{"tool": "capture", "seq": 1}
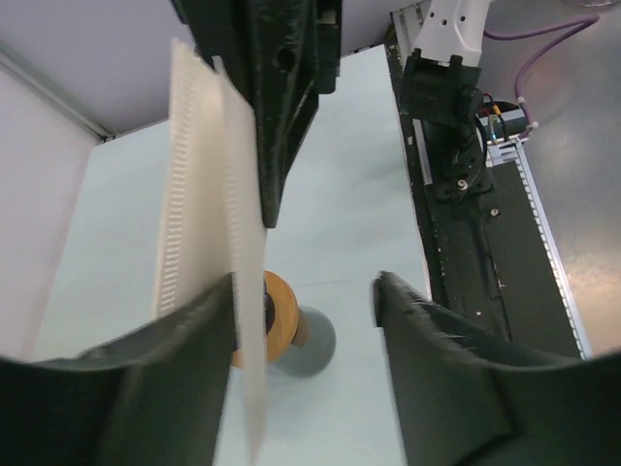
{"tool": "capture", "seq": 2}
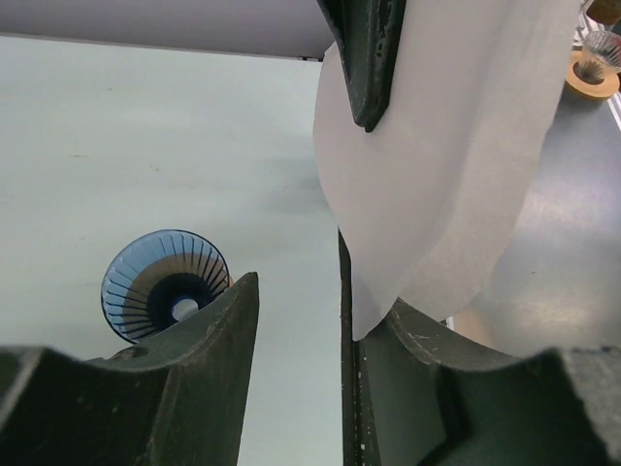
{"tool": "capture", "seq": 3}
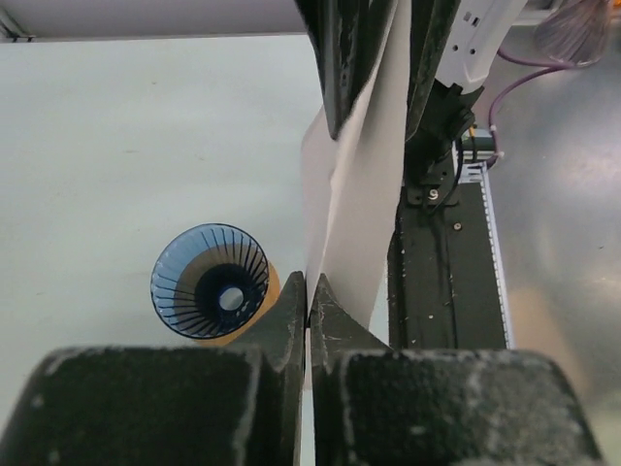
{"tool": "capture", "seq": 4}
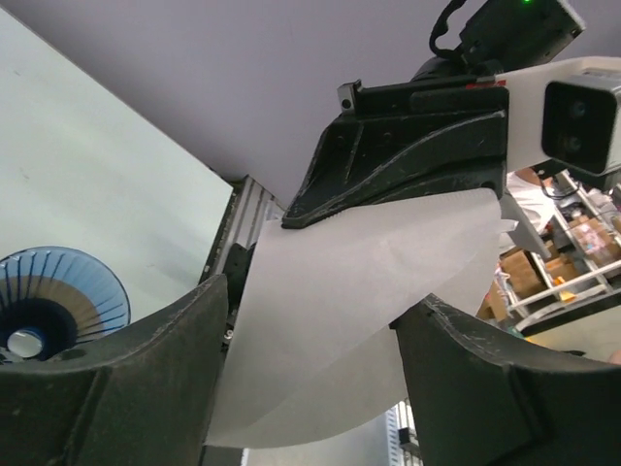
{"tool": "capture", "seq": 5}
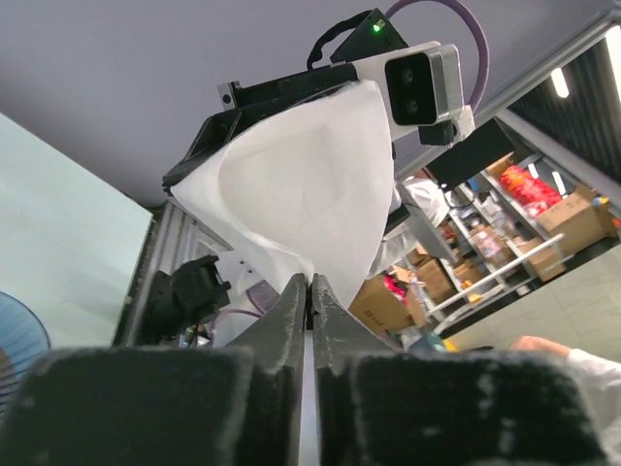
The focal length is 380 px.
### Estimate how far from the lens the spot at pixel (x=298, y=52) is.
approximately 0.681 m

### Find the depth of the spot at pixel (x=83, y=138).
approximately 0.716 m

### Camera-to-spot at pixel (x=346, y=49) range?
approximately 0.288 m

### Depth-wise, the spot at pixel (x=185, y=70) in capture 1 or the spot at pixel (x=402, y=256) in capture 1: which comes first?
the spot at pixel (x=185, y=70) in capture 1

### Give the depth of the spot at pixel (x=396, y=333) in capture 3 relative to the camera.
approximately 0.472 m

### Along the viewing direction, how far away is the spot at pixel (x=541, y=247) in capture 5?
approximately 3.663 m

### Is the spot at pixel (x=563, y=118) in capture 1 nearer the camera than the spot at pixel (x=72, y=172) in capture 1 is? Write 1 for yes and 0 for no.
1

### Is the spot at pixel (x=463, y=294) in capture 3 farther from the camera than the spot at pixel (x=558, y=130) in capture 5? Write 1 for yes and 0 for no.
0

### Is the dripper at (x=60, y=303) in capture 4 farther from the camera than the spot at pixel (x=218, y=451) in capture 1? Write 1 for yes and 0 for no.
0

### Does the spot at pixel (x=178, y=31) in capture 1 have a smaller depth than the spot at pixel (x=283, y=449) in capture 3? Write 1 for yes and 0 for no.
0

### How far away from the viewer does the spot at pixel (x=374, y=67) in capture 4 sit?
approximately 0.686 m

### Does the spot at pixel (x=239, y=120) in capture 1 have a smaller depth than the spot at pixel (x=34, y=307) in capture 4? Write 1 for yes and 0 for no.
1

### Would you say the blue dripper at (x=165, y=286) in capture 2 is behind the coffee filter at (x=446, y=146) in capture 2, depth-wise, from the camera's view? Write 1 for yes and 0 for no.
1

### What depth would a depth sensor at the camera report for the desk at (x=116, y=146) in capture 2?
approximately 0.578 m

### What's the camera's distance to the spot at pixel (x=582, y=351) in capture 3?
approximately 0.449 m

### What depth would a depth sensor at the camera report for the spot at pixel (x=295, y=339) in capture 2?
approximately 0.475 m

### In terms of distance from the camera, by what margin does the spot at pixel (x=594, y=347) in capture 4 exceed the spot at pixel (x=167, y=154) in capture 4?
approximately 2.818 m

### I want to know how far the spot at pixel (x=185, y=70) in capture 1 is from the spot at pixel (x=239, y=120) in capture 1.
approximately 0.040 m

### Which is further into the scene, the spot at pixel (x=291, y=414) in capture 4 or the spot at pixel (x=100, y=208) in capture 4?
the spot at pixel (x=100, y=208) in capture 4

